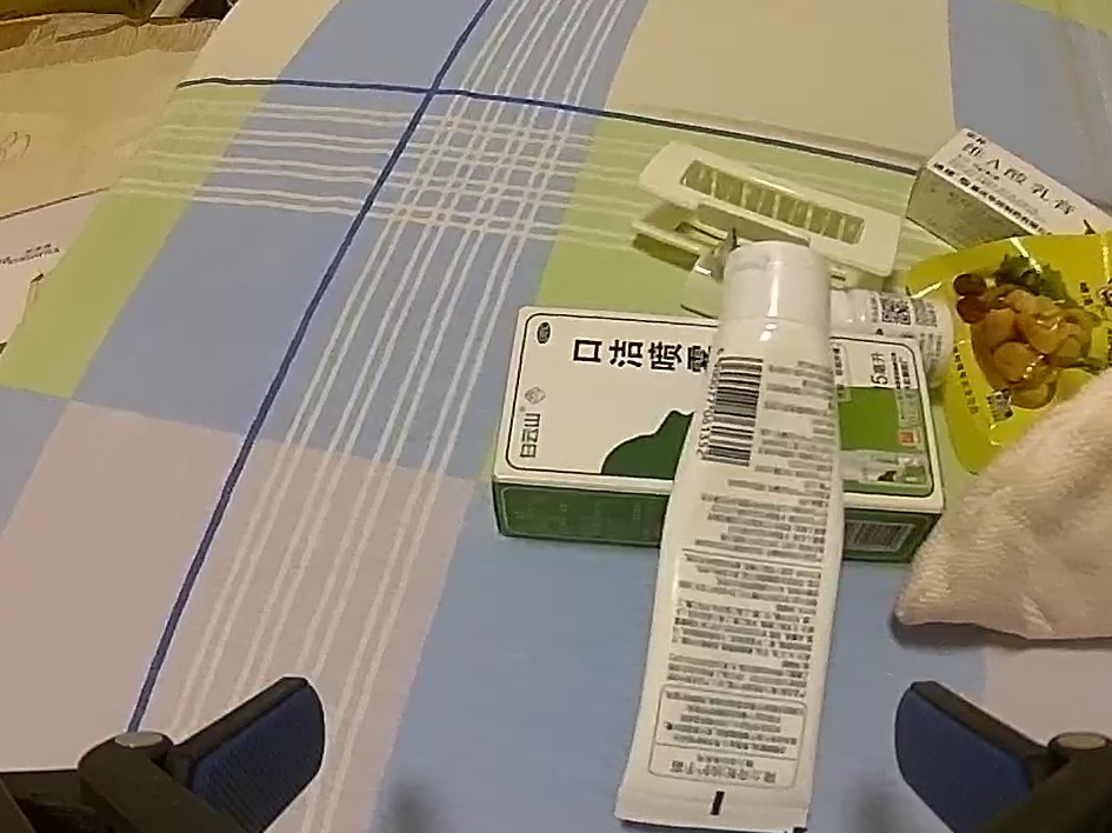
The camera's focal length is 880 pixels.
Operator: Which half of the photo would you search to find the yellow snack pouch, right or left?
A) left B) right
Robot: B
Operator: If the picture were mirrored top-to-bottom, would the yellow snack pouch then sit nearer the top edge than the white tube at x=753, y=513?
A) yes B) no
Robot: B
Operator: To move the view from the yellow snack pouch over to the white tube, should the frame pan right or left?
A) left B) right
Robot: A
